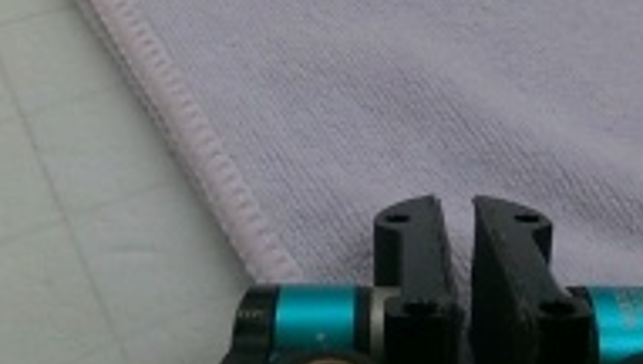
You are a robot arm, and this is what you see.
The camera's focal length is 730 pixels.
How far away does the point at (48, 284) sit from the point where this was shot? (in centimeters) Roughly 11 centimeters.
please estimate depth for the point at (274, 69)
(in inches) Roughly 6 inches.
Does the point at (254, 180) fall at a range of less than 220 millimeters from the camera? Yep.
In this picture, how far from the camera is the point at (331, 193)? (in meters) Roughly 0.11 meters.
